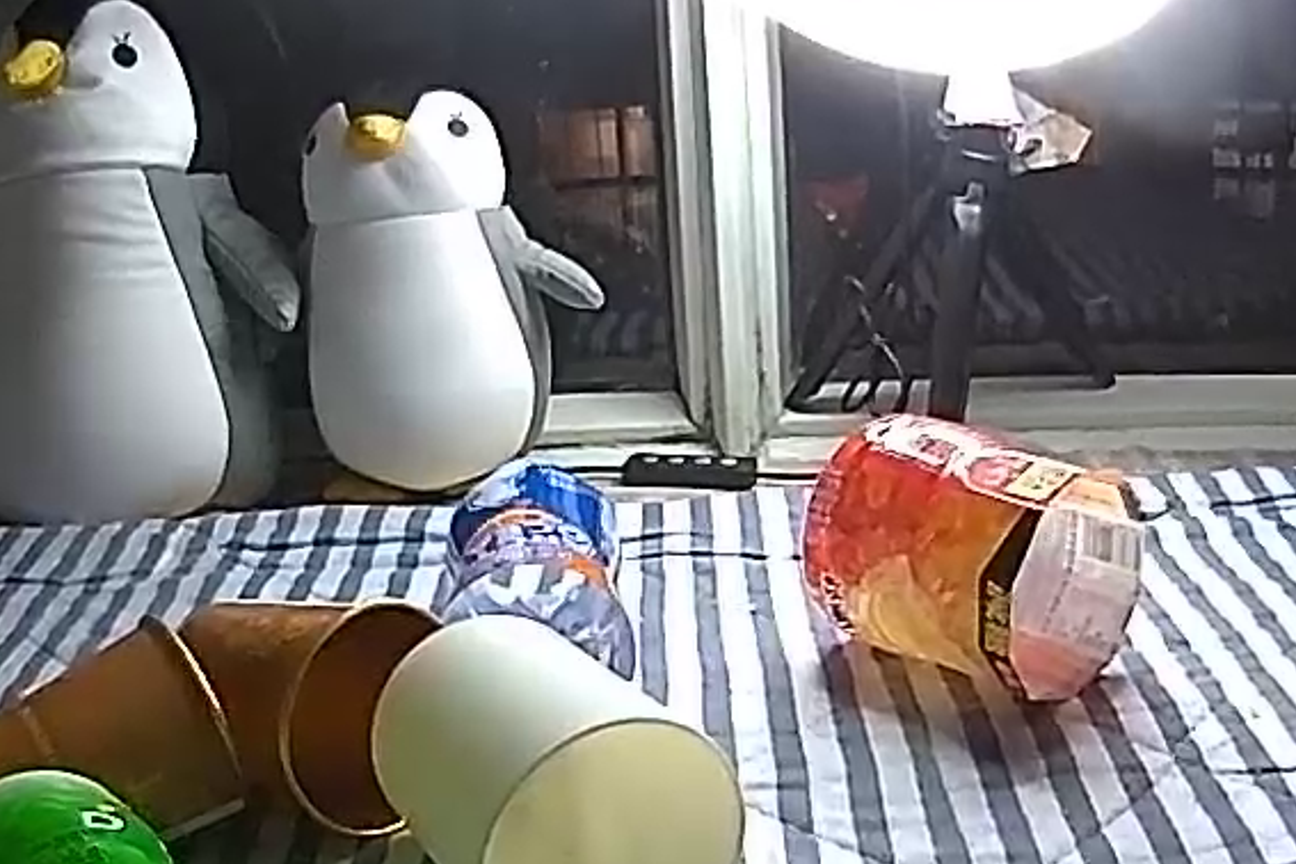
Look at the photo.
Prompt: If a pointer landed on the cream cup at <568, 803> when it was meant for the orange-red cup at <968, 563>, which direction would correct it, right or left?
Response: Right

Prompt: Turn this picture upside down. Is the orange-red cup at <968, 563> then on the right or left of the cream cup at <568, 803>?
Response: Left

